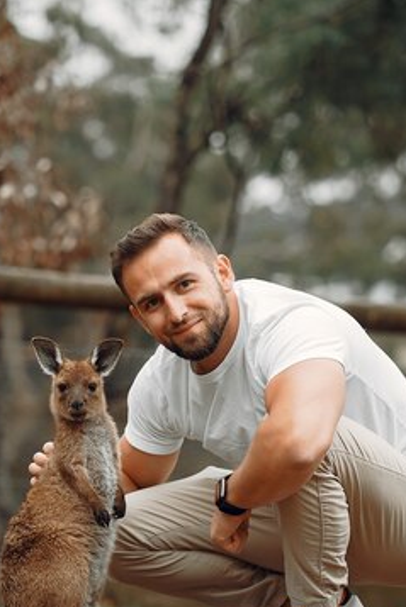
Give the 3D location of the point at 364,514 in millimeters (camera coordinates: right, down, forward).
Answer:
(386, 505, 3554)

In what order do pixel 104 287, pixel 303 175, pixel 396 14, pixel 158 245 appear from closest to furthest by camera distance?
pixel 158 245 → pixel 104 287 → pixel 396 14 → pixel 303 175

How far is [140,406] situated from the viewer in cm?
381

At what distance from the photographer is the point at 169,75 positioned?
1461 centimetres

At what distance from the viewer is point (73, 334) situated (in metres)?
17.6

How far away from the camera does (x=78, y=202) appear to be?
737 cm

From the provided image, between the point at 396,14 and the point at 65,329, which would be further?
the point at 65,329

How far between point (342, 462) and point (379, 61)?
5.63m

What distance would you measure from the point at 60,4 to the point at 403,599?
14.1 m

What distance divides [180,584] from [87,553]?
59cm

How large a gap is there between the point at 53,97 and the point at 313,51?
1.54m

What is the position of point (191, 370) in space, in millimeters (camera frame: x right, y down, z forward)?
(-29, 162, 3585)

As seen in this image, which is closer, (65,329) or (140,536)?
(140,536)

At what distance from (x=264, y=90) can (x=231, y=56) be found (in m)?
0.78

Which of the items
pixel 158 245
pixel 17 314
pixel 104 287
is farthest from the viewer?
pixel 17 314

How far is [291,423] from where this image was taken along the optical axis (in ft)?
10.2

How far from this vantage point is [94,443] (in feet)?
11.6

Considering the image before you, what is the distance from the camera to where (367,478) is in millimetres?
3499

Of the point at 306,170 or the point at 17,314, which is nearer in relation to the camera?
the point at 306,170

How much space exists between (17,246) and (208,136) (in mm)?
1347

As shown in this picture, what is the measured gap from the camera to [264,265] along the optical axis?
1591cm

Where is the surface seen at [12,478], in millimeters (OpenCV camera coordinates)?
(-762, 704, 5956)

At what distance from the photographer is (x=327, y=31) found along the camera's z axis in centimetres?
825
